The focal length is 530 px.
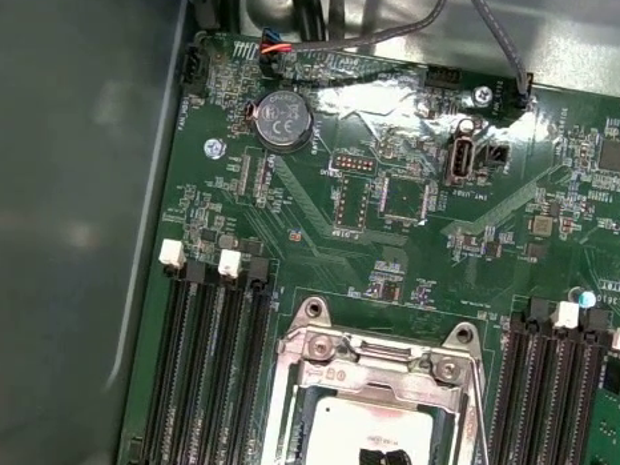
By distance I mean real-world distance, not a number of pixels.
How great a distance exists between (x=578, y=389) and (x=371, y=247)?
0.09 meters

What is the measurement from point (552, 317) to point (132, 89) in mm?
157

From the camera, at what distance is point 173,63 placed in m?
0.20

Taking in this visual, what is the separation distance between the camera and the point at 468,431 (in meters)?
0.18

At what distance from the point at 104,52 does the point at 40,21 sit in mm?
29

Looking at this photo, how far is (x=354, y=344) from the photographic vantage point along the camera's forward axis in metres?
0.18

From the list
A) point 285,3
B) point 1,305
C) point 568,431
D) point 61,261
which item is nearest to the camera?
point 1,305

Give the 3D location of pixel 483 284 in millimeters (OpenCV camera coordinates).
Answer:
(64, 19, 187)

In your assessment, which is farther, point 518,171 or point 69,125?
point 518,171

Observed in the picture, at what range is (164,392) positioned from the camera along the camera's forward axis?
0.19 meters

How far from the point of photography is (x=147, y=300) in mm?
199

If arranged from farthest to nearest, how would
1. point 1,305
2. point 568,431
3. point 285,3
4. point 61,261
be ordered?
point 285,3 → point 568,431 → point 61,261 → point 1,305

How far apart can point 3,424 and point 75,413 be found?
0.120 ft

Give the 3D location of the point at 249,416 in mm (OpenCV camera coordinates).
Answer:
(-22, 67, 191)

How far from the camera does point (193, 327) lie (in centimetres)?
19.3

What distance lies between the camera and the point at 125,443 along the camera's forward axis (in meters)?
0.20

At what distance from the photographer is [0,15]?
11.4 cm

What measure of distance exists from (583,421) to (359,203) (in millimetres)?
112

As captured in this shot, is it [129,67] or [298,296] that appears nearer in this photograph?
[129,67]

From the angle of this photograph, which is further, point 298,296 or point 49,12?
point 298,296

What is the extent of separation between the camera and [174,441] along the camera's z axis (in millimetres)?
193

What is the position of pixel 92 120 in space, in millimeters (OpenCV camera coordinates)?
(-61, -31, 154)

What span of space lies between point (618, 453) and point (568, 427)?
23 mm
